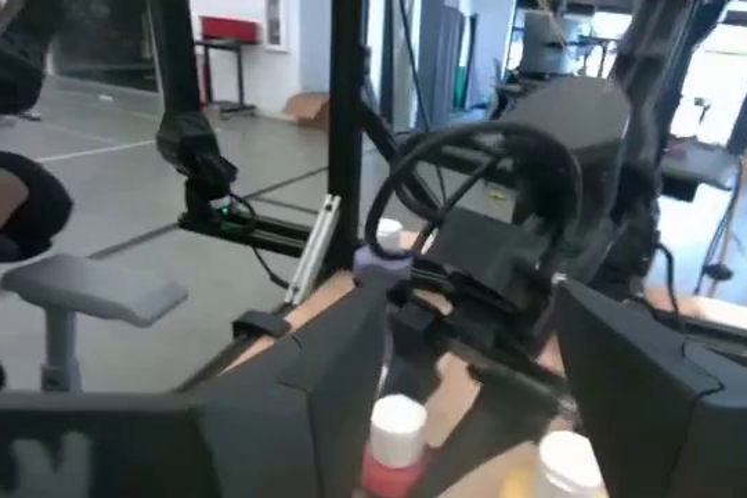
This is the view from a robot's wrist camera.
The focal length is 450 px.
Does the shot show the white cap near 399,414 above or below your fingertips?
below
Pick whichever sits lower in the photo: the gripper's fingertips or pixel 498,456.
pixel 498,456
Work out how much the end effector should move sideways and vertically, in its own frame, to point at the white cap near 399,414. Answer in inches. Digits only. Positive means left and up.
(1.1, -3.6)
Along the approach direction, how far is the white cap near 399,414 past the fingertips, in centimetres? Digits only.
7.6
